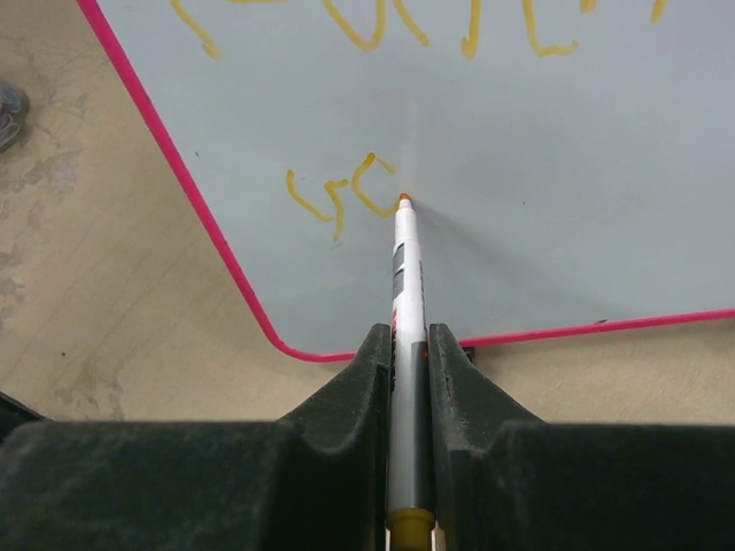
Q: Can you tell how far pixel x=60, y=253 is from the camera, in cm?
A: Its depth is about 36.6 cm.
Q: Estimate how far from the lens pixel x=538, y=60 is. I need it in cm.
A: It's about 16.6 cm away.
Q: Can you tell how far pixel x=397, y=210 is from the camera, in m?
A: Its depth is about 0.195 m.
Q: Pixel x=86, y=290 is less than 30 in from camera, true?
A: Yes
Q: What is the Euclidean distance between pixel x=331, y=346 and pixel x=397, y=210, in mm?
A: Around 106 mm.
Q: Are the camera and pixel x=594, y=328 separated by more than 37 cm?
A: No
